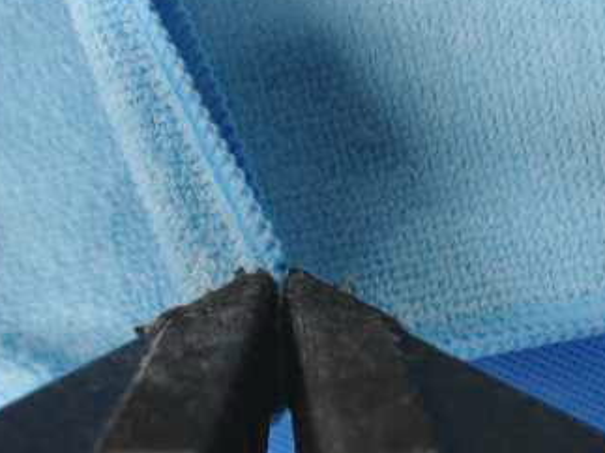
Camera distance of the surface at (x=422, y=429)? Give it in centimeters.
9.3 centimeters
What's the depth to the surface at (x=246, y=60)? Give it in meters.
0.201 meters
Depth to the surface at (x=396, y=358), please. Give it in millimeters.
113 millimeters
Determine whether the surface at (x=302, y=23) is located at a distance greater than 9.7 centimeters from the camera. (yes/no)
yes
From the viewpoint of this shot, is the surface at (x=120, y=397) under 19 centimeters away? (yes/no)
yes
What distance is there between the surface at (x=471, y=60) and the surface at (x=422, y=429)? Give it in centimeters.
11.4 centimeters
